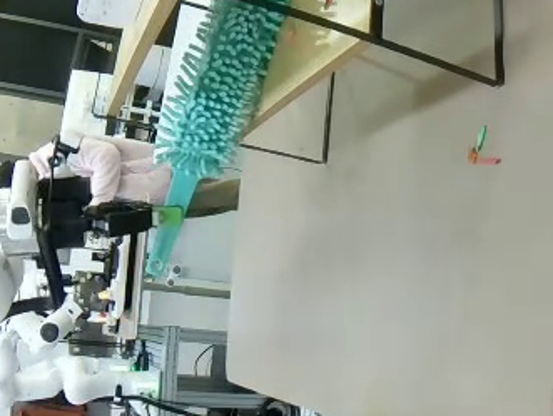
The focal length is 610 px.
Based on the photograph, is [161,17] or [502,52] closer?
[161,17]

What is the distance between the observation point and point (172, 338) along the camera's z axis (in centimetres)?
253.9

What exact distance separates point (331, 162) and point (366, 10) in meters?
0.405

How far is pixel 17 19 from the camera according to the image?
5.577 meters

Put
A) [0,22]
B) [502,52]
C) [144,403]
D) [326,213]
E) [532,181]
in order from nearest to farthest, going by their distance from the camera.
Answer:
[532,181]
[502,52]
[326,213]
[144,403]
[0,22]

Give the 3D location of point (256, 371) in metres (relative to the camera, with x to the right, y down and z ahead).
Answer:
(-0.042, 0.301, 1.086)

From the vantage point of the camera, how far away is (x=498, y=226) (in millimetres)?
552

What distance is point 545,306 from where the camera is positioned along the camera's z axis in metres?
0.479

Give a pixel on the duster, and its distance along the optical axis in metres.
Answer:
(213, 87), 0.737 metres

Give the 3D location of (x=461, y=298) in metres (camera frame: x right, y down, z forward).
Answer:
(0.188, 0.092, 0.588)

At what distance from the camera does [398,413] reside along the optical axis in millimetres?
659

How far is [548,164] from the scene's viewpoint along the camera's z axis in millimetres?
501

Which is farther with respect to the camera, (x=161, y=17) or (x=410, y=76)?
(x=410, y=76)

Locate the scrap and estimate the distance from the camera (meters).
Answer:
(483, 149), 0.590 meters

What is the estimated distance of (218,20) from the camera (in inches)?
28.81

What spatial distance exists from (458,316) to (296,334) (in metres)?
0.398

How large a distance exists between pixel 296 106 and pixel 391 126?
347 mm

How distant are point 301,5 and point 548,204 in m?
0.369

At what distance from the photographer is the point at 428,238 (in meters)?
0.657
